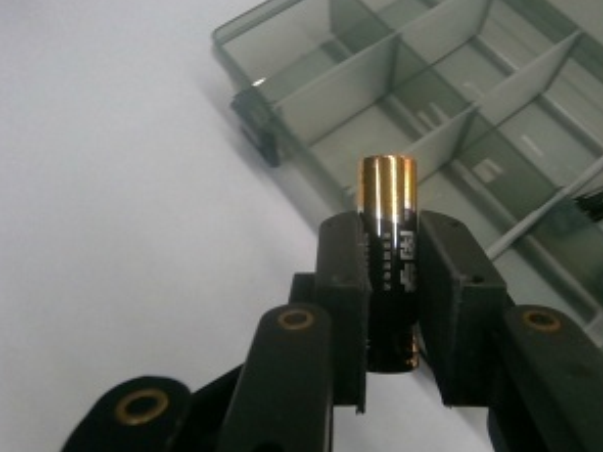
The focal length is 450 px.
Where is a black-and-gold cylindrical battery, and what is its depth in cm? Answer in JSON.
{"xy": [387, 170], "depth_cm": 10.9}
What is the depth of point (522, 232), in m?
0.182
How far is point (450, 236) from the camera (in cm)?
9.4
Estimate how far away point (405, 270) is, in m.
0.102
